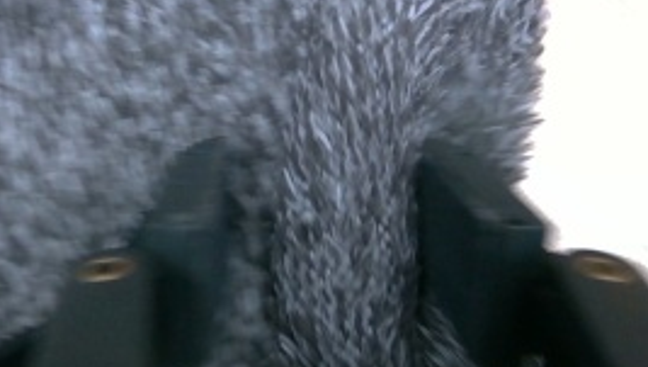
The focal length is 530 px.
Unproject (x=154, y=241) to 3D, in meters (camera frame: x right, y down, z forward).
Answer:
(-0.024, 0.008, 0.072)

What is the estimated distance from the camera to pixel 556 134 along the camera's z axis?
0.388ft

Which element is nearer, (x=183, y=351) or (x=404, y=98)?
(x=183, y=351)

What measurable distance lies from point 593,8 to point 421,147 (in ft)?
0.216

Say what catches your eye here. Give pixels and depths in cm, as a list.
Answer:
- grey shaggy cloth (129, 61): 10.6 cm

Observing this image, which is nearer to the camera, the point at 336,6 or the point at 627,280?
the point at 627,280

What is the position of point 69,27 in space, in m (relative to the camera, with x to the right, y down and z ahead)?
(-0.055, -0.034, 0.107)

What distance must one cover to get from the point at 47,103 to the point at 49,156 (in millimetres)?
11

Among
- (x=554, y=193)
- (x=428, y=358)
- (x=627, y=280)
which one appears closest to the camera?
(x=627, y=280)

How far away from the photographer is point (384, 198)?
0.095m

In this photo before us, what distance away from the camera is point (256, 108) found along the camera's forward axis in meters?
0.102

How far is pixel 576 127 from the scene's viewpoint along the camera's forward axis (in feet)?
0.404

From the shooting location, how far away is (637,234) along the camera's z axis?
121 mm

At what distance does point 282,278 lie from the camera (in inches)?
3.71

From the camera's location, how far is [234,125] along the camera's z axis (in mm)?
102

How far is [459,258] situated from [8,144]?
0.087 meters

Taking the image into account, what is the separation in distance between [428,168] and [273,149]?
0.093 feet

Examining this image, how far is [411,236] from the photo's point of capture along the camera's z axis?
0.312 ft
